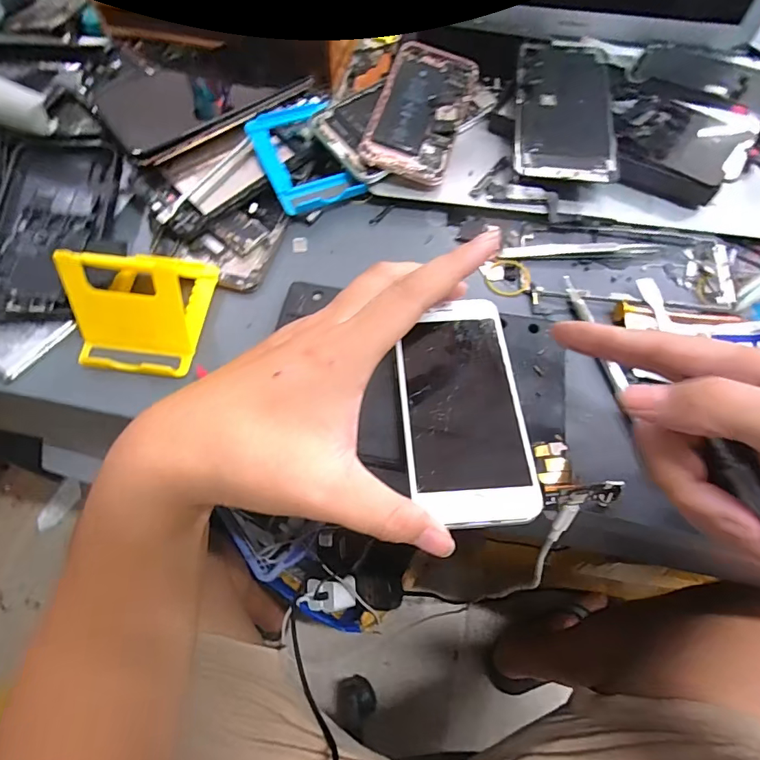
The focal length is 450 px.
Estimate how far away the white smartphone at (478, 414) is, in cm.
25.2
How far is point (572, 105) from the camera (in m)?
0.35
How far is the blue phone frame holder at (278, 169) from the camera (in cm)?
34.6
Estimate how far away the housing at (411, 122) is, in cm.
35.6
